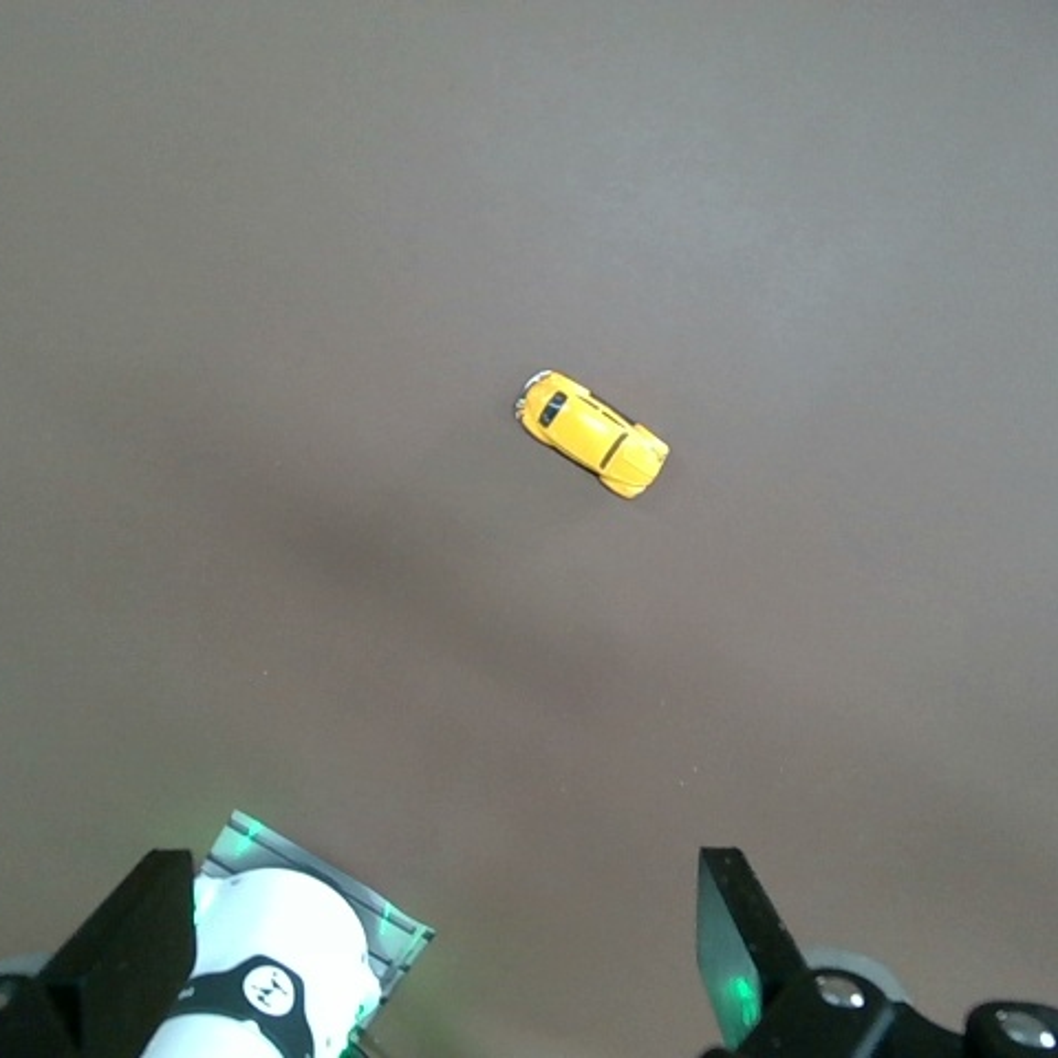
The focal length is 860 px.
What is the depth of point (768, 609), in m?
0.626
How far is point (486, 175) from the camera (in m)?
0.574
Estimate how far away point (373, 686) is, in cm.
66.5
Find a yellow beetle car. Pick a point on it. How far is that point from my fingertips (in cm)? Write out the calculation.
Where the fingertips would meet: pixel (449, 861), depth ≈ 16.4 cm
Yellow beetle car: pixel (556, 408), depth ≈ 57.3 cm
Forward = object depth − fingertip depth = 57.3 − 16.4 = 40.9 cm
Right of the fingertips ≈ 4.6 cm
Down from the fingertips ≈ -14.9 cm
Total distance = √(forward² + right² + down²) = √(40.9² + 4.6² + (-14.9)²) = 43.8 cm
